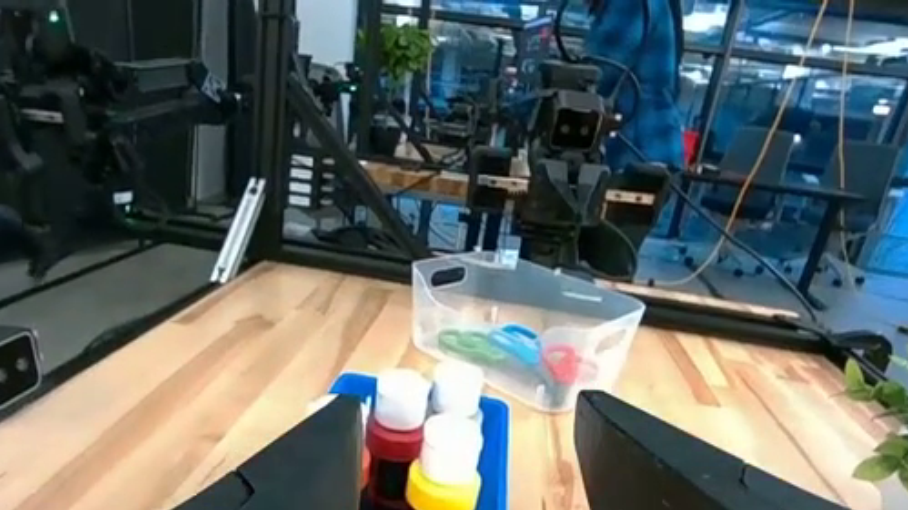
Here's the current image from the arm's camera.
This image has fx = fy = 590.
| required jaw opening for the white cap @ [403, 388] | 2.7 cm |
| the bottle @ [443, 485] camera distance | 26.5 cm |
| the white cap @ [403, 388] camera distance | 29.9 cm |
